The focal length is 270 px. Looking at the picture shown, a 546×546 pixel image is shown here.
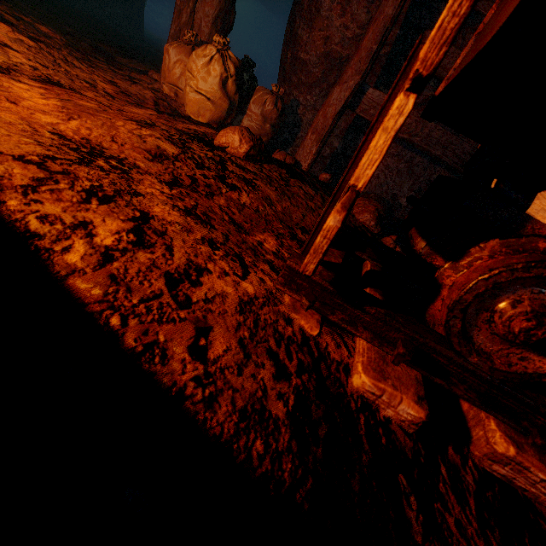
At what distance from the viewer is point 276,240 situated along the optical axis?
52.0 inches

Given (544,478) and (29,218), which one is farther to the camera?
(544,478)

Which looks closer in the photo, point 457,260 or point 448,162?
point 457,260

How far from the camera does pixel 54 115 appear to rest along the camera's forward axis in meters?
1.35

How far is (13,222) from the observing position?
0.54 m

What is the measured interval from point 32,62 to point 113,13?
21.5ft

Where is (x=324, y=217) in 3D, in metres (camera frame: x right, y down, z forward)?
(0.18, -0.19, 0.95)

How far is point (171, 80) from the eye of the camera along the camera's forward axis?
9.09 feet

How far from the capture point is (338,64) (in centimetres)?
317

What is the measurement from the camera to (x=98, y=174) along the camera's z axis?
92cm

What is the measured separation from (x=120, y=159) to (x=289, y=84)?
307 centimetres

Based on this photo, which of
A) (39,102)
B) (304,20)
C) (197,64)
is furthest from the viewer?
(304,20)

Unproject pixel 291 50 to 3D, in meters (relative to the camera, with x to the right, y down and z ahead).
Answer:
(0.22, -2.70, 3.32)

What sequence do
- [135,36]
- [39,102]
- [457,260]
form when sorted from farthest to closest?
[135,36], [39,102], [457,260]

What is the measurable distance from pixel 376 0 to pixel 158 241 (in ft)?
11.7

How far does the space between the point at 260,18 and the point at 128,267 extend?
29915 mm

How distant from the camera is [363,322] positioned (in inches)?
33.8

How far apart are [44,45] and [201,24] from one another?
1.53 m

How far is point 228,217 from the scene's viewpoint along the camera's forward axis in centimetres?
129

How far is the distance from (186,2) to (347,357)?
3762 millimetres

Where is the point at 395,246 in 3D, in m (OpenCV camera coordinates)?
(0.98, -0.21, 2.18)

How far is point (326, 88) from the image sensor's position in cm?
336

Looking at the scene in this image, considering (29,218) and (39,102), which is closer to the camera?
(29,218)
